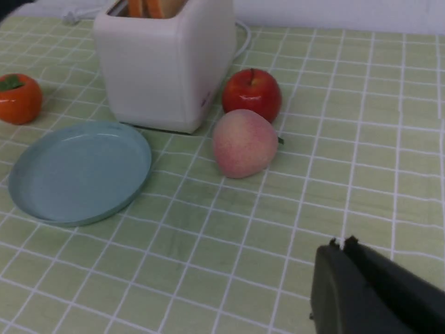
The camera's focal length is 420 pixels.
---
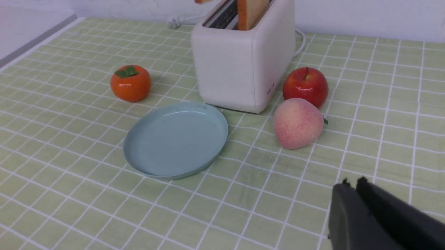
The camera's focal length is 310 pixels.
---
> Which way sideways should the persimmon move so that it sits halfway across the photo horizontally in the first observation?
Right
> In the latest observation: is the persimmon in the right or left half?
Left
